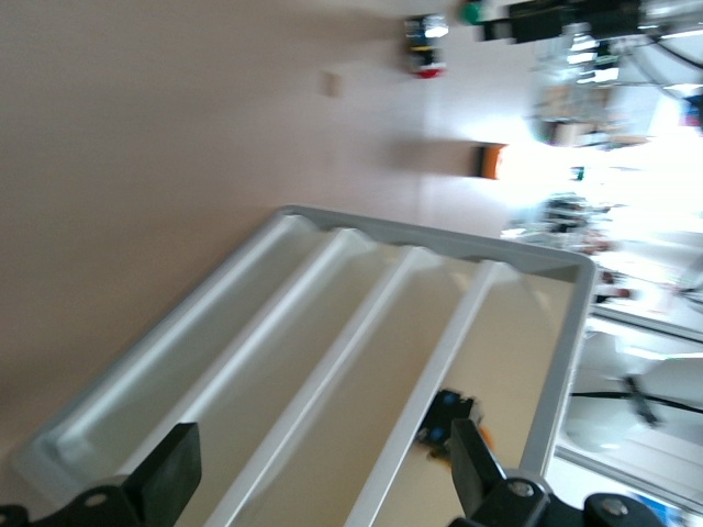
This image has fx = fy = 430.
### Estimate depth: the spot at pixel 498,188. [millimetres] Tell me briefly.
The camera sees the spot at pixel 498,188 at a depth of 1219 millimetres.

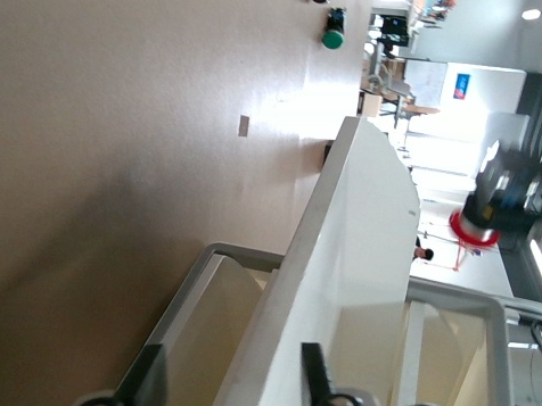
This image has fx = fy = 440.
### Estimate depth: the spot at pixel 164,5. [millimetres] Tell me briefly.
The camera sees the spot at pixel 164,5 at a depth of 316 millimetres.

